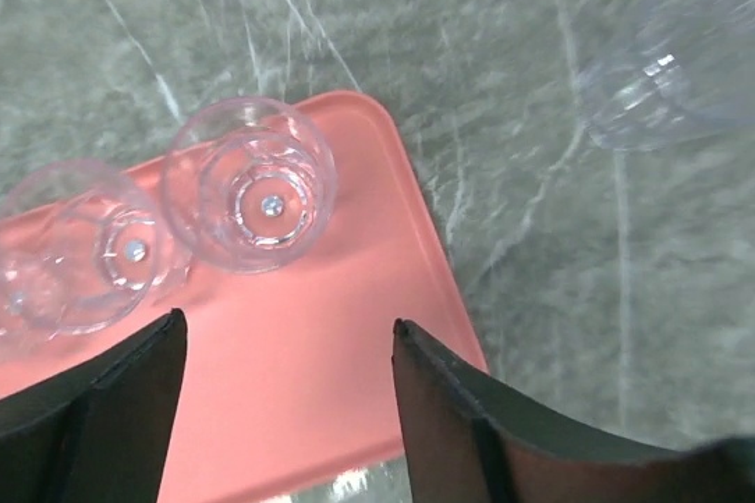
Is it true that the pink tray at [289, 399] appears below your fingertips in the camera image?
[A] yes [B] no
A
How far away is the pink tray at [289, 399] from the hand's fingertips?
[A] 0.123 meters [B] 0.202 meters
B
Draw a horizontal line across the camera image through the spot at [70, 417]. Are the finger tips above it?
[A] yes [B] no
A
